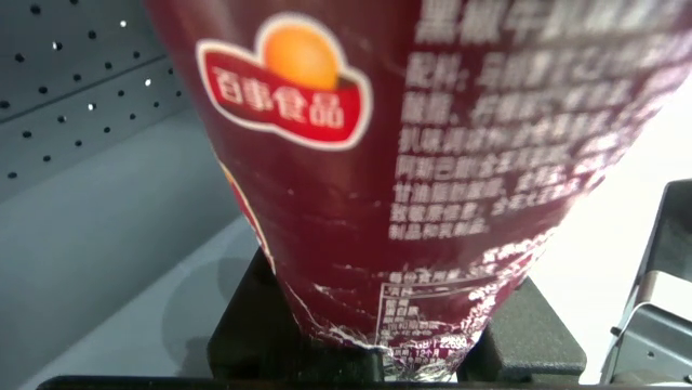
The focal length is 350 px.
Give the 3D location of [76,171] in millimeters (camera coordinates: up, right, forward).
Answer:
(24, -230, 299)

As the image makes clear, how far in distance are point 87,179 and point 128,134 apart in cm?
5.3

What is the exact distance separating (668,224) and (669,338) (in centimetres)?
16.3

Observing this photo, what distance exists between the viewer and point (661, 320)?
0.36m

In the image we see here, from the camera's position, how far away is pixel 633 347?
36.8 centimetres

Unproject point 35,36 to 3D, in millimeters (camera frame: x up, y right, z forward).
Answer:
(114, -216, 245)

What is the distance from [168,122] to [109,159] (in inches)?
2.50

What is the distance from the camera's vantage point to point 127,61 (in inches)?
11.73

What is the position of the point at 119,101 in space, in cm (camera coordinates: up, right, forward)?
(8.6, -19.8, 30.7)

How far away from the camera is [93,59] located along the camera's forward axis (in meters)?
0.28

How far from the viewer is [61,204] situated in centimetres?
28.9

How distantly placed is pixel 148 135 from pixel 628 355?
0.54 meters

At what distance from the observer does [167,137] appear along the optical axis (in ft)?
1.14

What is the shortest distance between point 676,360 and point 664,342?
0.02 metres

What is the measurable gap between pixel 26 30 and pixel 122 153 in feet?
0.37

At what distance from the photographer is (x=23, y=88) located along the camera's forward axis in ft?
0.83

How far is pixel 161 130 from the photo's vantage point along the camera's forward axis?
1.136 feet

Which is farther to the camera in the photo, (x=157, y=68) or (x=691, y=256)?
(x=691, y=256)

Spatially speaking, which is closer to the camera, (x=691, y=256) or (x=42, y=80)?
(x=42, y=80)

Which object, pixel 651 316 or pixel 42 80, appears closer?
pixel 42 80

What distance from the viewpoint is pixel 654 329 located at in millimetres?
366
